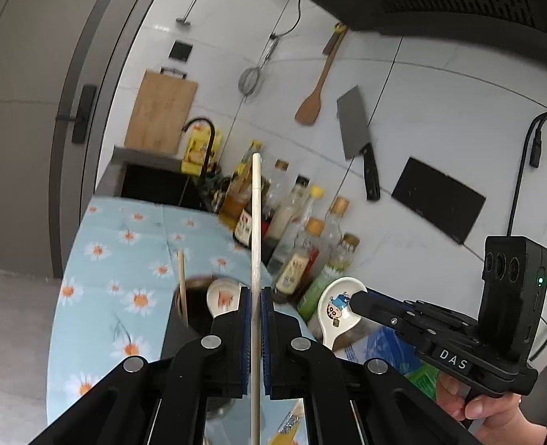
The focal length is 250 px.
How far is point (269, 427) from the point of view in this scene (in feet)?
0.83

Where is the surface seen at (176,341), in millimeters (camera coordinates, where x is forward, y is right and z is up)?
(191, -86, -105)

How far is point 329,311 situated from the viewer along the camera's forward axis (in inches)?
7.28

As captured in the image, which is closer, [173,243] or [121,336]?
[121,336]

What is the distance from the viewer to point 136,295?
37.1 centimetres

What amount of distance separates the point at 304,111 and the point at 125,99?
788mm

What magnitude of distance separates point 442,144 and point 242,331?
0.46m

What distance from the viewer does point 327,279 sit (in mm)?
479

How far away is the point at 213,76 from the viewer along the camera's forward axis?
98.5 centimetres

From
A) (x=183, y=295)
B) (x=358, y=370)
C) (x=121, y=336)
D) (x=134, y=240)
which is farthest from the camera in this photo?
(x=134, y=240)

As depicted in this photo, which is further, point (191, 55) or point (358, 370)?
point (191, 55)

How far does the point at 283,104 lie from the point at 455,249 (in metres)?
0.70

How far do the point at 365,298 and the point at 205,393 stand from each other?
0.489 ft

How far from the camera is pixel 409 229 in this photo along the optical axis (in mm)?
406

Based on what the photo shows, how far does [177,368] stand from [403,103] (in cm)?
56.2

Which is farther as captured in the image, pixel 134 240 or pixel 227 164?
pixel 227 164

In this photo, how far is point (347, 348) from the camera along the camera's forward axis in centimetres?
38.1

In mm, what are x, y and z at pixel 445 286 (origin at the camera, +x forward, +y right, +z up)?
(330, 287, -101)

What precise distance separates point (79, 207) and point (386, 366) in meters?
1.38

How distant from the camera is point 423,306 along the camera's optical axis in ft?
0.62

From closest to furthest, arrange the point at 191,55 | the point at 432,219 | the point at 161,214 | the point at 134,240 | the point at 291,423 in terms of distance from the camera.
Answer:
1. the point at 291,423
2. the point at 432,219
3. the point at 134,240
4. the point at 161,214
5. the point at 191,55

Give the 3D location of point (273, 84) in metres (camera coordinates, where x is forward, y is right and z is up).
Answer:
(0.887, 0.006, 0.552)

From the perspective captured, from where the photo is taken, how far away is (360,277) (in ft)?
1.57
